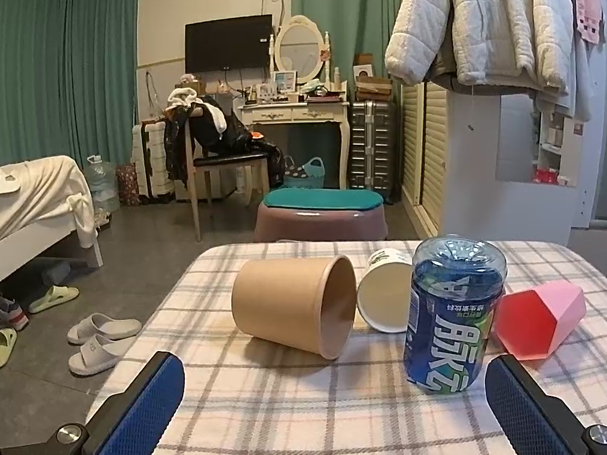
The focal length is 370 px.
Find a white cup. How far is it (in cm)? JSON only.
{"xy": [385, 283], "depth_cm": 33.5}
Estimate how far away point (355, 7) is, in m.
2.348
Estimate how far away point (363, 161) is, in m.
2.432
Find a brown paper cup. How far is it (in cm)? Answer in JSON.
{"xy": [292, 302], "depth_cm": 28.2}
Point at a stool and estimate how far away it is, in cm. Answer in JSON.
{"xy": [289, 213], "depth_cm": 87.8}
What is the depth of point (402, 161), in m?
2.510
